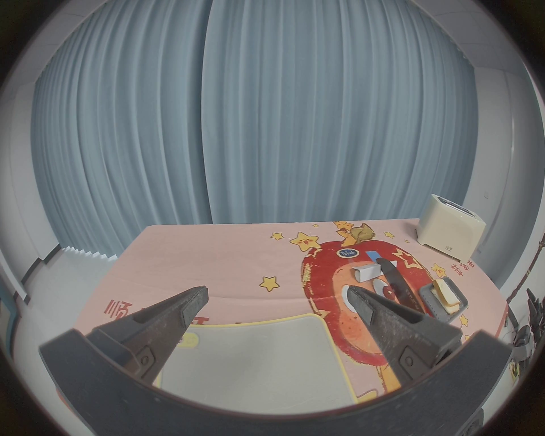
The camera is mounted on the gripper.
depth to pixel (303, 171): 893 mm
farthest of pixel (214, 306) and pixel (302, 275): Pixel (302, 275)
camera distance pixel (202, 118) minus pixel (183, 241): 281 mm
pixel (222, 98) camera distance: 667 mm
pixel (193, 151) distance from viewpoint: 755 mm
Distance (pixel (214, 306), pixel (183, 241)): 229 mm
